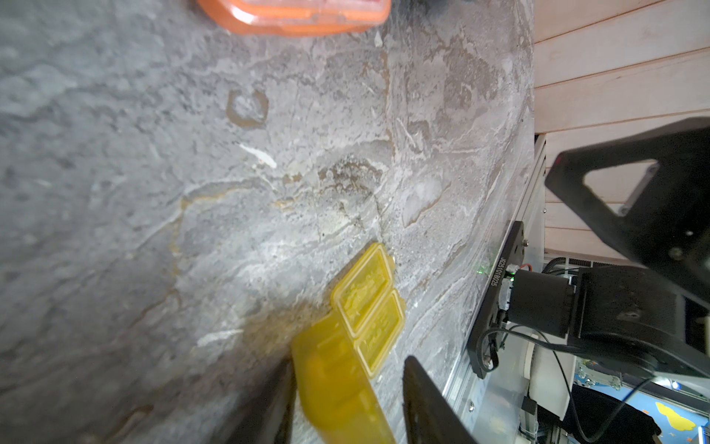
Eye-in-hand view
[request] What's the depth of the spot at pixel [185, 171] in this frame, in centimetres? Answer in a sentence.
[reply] From the lens, the spot at pixel [185, 171] is about 6.6 cm away.
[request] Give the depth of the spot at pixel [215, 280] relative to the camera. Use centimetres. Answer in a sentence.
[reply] From the lens, the spot at pixel [215, 280] is about 7.4 cm away.
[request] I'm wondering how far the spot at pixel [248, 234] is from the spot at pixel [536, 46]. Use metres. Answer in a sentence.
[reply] The straight-line distance between the spot at pixel [536, 46] and the spot at pixel [248, 234] is 0.530 m.
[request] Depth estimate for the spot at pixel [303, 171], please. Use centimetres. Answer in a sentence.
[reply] Looking through the camera, the spot at pixel [303, 171] is about 9.2 cm away.
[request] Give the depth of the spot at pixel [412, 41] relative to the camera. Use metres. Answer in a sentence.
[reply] From the lens, the spot at pixel [412, 41] is about 0.132 m away.
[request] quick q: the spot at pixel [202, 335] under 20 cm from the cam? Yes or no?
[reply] yes
